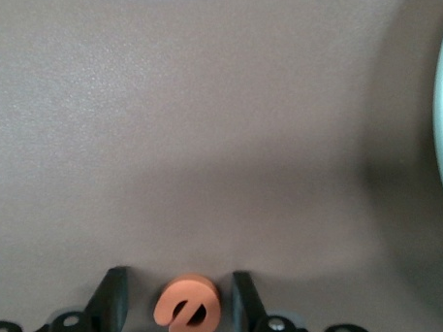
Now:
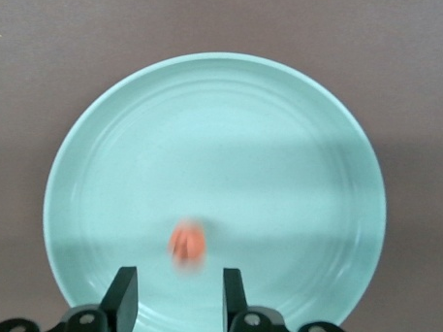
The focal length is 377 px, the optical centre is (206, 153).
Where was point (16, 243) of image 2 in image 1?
[342, 236]
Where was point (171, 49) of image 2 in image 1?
out of view
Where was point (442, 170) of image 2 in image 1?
out of view
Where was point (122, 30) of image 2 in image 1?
out of view
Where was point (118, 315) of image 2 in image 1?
on the gripper
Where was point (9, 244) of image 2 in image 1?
[330, 241]
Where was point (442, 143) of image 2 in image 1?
out of view
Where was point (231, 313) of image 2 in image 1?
on the gripper
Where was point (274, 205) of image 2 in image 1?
out of view
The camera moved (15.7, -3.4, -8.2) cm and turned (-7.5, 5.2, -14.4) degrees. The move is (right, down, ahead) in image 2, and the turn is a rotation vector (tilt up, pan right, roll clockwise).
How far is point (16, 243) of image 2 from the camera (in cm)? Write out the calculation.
Same point in image 1: (342, 236)
Lens distortion: small
Corrected for the turn = (342, 236) rotated by (7.5, -5.2, 14.4) degrees = (285, 210)
Parallax in x = 285 - 16 = 269 px
Pixels from centre = 285 - 206 = 79 px
Depth = (focal length · move right - pixels from centre · move ahead) / parallax = (377 · 15.7 - 79 · (-8.2)) / 269 = (5918.9 - (-647.8)) / 269 = 6566.7 / 269 = 24.4 cm
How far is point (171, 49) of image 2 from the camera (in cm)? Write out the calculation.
Same point in image 1: out of view, so can't triangulate
Depth ≈ 22.4 cm
